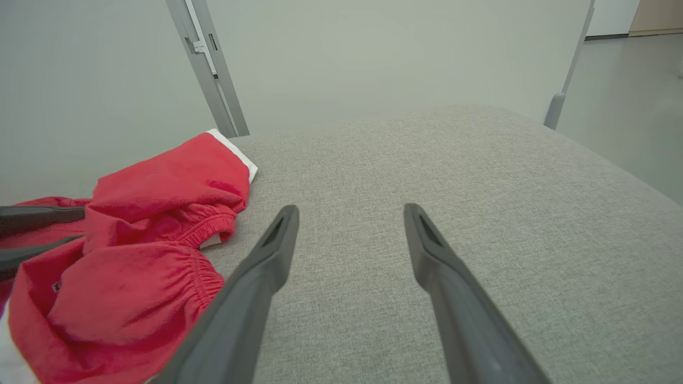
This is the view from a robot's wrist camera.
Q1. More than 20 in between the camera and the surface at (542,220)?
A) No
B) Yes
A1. A)

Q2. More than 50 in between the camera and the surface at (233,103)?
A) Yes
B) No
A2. B)

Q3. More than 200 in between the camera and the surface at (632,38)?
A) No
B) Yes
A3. A)

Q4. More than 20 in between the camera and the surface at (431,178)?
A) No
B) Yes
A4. A)

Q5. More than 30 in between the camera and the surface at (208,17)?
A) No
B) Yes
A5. A)

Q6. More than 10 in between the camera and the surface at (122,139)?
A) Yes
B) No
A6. A)

